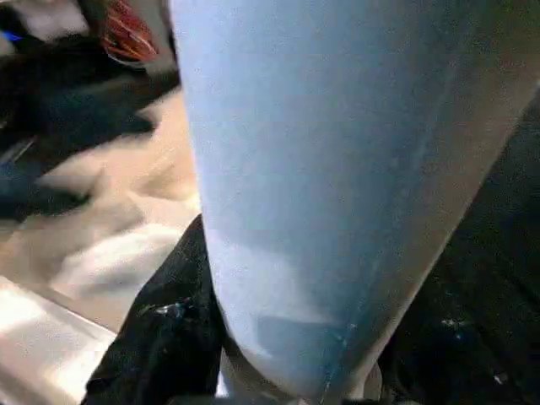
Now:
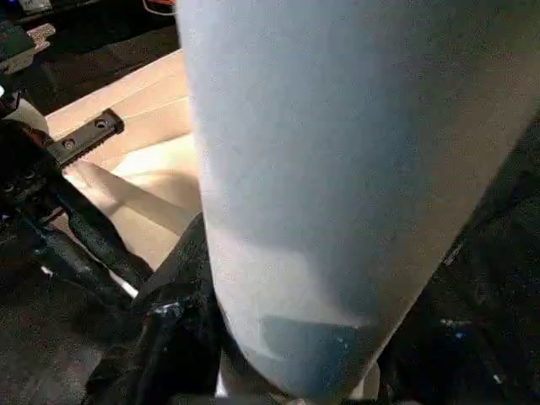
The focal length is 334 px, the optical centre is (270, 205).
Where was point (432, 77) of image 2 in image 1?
on the gripper
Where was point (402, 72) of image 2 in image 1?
on the gripper
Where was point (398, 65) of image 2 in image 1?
on the gripper
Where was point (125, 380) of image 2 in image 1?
on the gripper
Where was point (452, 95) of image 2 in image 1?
on the gripper
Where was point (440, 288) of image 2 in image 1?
on the gripper
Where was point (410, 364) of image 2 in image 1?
on the gripper
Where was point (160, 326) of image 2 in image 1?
on the gripper
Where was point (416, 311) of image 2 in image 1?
on the gripper
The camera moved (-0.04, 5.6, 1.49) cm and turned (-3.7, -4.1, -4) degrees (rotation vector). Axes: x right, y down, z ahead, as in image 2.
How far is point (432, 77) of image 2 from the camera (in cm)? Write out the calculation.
Same point in image 1: it moves with the camera, so can't triangulate
Depth ≈ 3.6 cm
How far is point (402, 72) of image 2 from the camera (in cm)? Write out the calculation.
Same point in image 1: it moves with the camera, so can't triangulate
Depth ≈ 3.6 cm
